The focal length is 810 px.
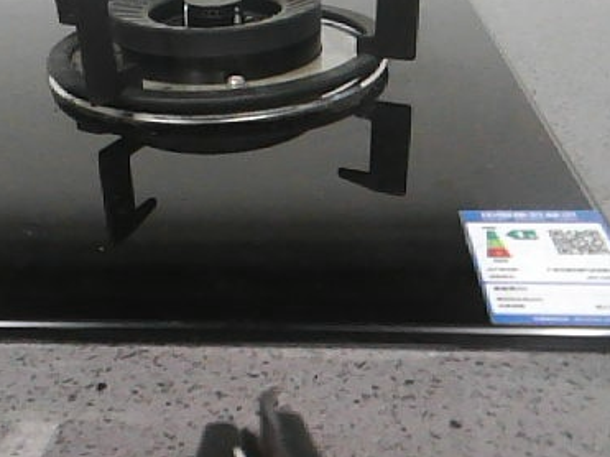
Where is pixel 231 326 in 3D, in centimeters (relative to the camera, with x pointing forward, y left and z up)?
(22.9, 2.1, -2.8)

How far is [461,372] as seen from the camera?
0.221 metres

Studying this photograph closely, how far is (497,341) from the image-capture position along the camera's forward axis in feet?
0.744

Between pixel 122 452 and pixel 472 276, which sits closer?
pixel 122 452

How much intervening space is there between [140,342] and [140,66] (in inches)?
7.63

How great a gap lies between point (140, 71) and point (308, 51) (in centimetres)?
8.4

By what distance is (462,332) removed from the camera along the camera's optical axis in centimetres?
22.7

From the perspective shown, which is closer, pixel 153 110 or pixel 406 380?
pixel 406 380

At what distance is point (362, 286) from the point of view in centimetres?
24.5

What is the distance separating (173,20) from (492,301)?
10.57 inches

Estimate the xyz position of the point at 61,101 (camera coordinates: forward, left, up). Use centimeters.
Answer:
(38.5, 11.7, 6.1)

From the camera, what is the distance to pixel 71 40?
439mm

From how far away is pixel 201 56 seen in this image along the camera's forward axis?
37.8 cm

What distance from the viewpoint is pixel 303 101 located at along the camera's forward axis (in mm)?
370

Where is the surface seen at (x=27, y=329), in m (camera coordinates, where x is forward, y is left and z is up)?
(0.230, 0.081, -0.029)

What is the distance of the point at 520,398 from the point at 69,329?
125 mm

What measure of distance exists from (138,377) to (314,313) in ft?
0.174

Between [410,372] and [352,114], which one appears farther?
[352,114]

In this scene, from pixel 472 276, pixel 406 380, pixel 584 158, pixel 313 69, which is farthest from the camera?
pixel 313 69

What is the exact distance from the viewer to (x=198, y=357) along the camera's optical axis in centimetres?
22.6

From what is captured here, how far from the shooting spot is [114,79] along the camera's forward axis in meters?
0.359

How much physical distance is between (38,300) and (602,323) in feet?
0.531

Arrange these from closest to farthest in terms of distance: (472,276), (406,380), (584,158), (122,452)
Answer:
(122,452) → (406,380) → (472,276) → (584,158)
